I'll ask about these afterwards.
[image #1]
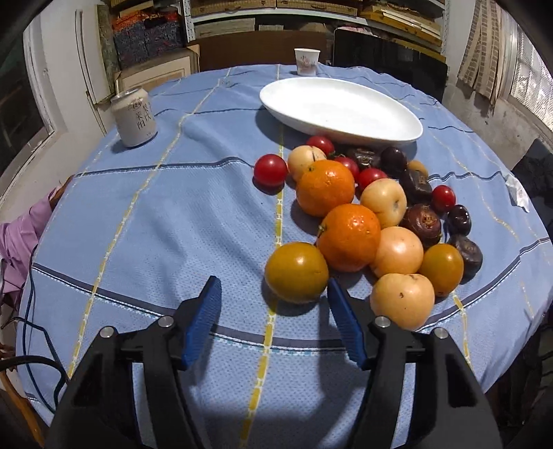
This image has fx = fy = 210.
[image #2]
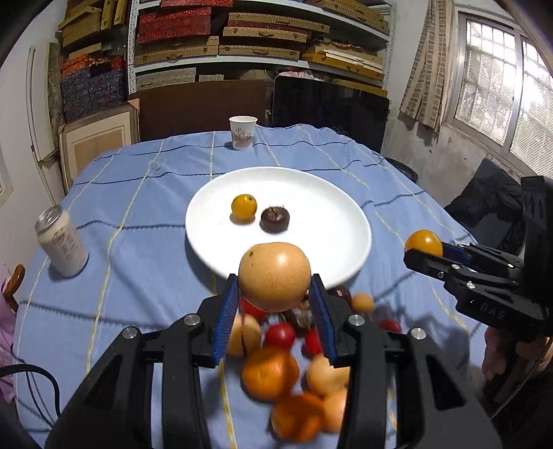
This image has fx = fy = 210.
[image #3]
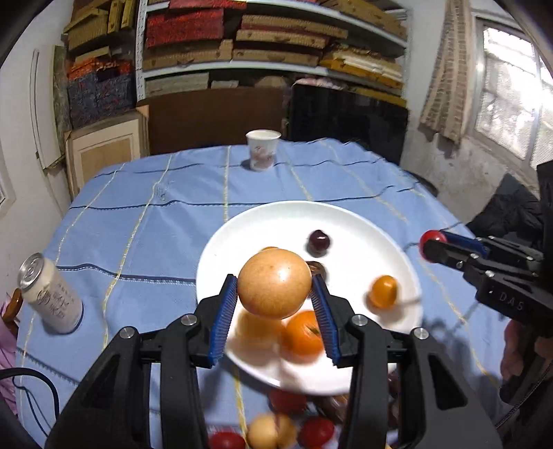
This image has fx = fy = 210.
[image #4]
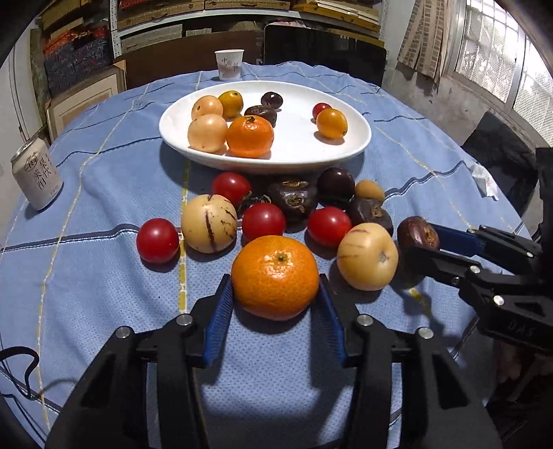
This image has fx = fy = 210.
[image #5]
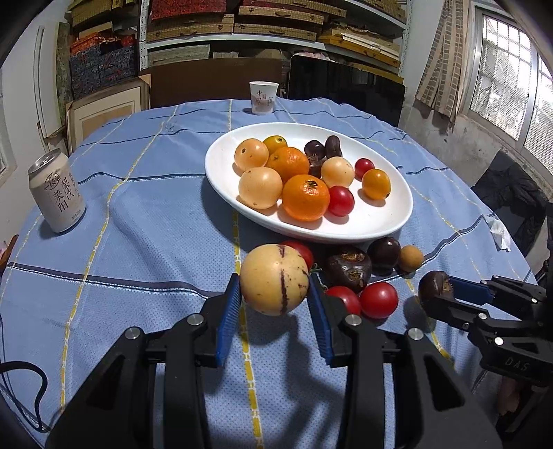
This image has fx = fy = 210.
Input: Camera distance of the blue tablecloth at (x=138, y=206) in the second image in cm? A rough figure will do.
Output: 32 centimetres.
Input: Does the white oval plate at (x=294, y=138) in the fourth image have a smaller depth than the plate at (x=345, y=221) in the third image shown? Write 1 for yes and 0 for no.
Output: 1
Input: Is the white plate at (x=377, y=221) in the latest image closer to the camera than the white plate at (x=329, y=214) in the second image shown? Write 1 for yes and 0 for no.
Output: 1
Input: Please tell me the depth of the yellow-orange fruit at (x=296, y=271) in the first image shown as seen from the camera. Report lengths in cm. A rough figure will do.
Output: 11 centimetres.
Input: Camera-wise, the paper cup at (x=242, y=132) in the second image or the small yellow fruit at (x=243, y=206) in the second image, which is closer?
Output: The small yellow fruit.
